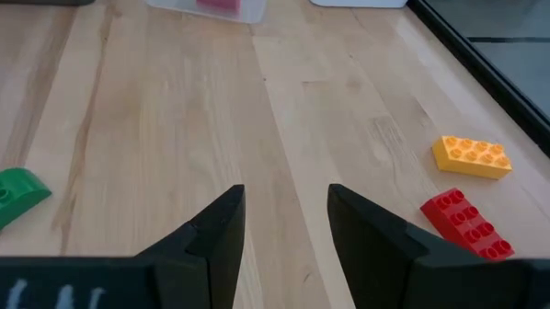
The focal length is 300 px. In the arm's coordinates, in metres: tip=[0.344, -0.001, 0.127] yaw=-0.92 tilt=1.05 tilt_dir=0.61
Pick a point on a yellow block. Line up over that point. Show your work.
Yellow block: pixel (467, 156)
Where the gripper would land: (258, 287)
Gap right in the image ~ 0.196 m
Gap up in the image ~ 0.114 m
Image right, in the arm's axes = (cos(yaw), sin(yaw)) = (cos(-0.92), sin(-0.92)) = (0.606, -0.796)
Image up, in the arm's axes = (-sin(yaw), cos(yaw)) = (0.796, 0.606)
Move = gap right * image right + gap up * image up = 0.196 * (0.606, -0.796) + 0.114 * (0.796, 0.606) = (0.210, -0.087) m
Target = tip + move = (0.344, -0.001) + (0.210, -0.087) = (0.554, -0.088) m
Length of the move = sqrt(0.210**2 + (-0.087)**2) = 0.227 m
Lined up before the move (within 0.02 m)? 0.227 >= 0.02, so no
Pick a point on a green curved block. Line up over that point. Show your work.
Green curved block: pixel (11, 190)
Where the gripper would land: (258, 287)
Gap right in the image ~ -0.176 m
Gap up in the image ~ 0.052 m
Image right, in the arm's axes = (cos(yaw), sin(yaw)) = (cos(-0.92), sin(-0.92)) = (0.606, -0.796)
Image up, in the arm's axes = (-sin(yaw), cos(yaw)) = (0.796, 0.606)
Move = gap right * image right + gap up * image up = -0.176 * (0.606, -0.796) + 0.052 * (0.796, 0.606) = (-0.065, 0.172) m
Target = tip + move = (0.344, -0.001) + (-0.065, 0.172) = (0.279, 0.171) m
Length of the move = sqrt((-0.065)**2 + 0.172**2) = 0.184 m
Lined up before the move (within 0.02 m)? 0.184 >= 0.02, so no
